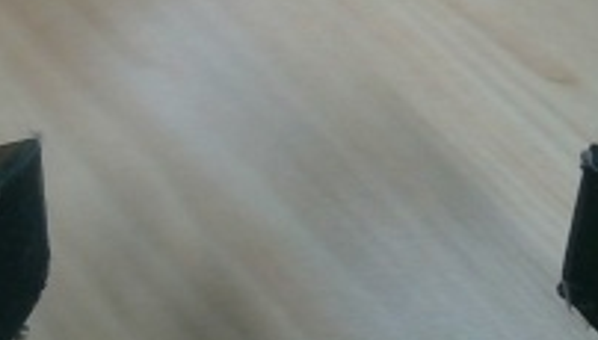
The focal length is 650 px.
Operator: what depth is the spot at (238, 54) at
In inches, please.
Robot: 6.8 in
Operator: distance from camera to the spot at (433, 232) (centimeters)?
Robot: 17.4 cm
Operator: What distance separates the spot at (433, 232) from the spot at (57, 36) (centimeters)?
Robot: 11.1 cm
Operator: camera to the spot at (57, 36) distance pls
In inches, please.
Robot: 6.3 in
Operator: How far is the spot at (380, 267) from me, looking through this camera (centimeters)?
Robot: 16.6 cm
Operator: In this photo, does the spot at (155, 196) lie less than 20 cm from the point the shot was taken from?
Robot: yes
